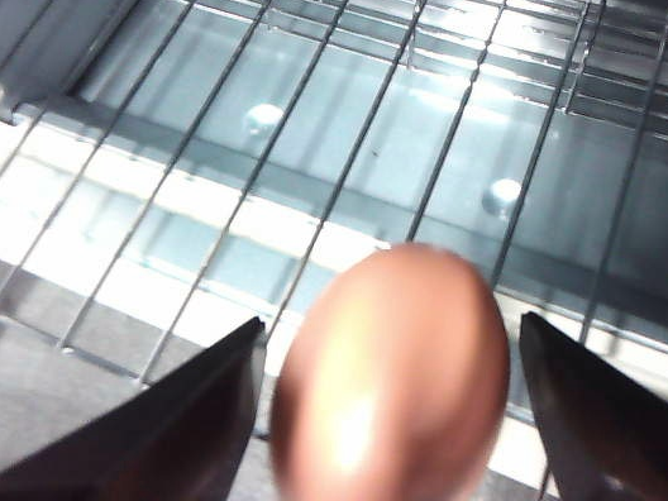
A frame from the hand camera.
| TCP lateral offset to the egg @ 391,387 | left: 0.1 cm |
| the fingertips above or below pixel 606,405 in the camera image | above |
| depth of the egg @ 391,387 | 9.2 cm |
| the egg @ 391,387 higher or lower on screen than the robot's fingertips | lower |
